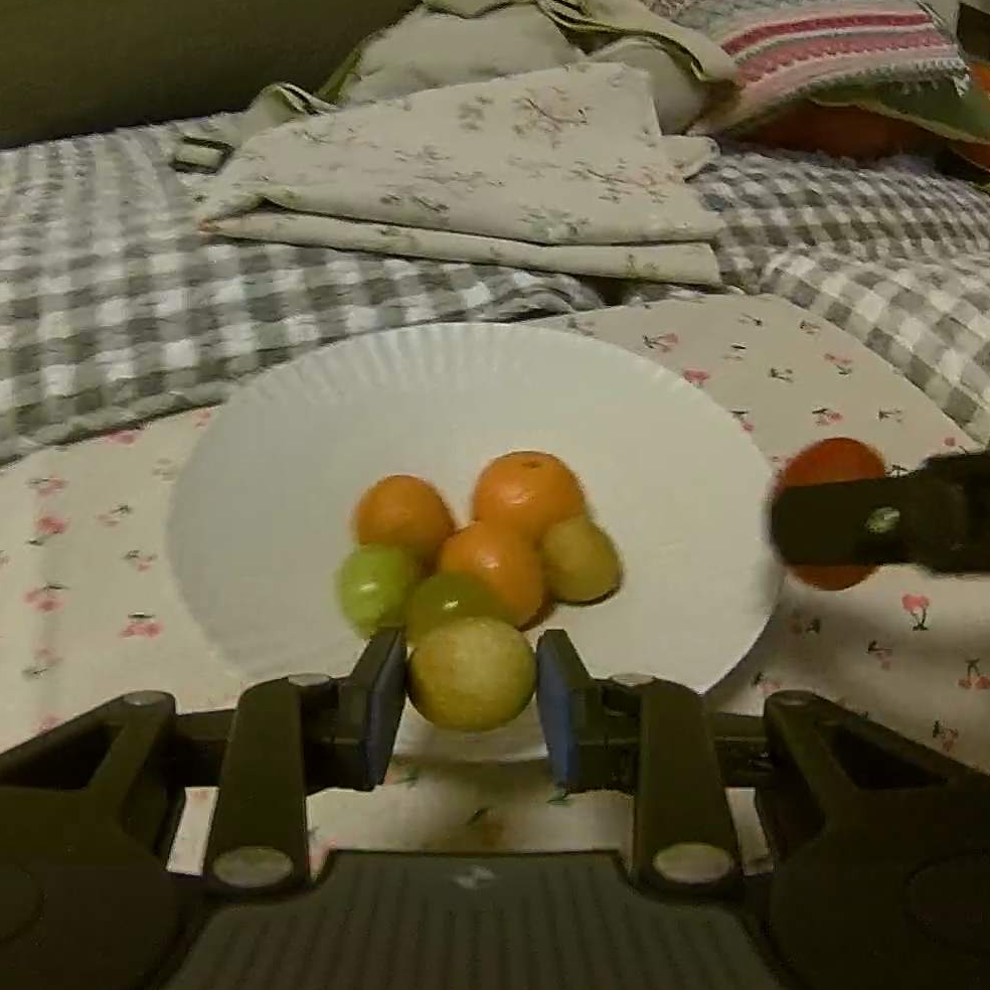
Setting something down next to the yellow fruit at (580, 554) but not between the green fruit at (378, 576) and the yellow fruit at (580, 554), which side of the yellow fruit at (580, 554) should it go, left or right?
right

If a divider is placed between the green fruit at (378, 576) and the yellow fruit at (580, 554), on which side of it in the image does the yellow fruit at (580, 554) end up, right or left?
right

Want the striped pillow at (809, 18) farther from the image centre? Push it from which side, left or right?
left

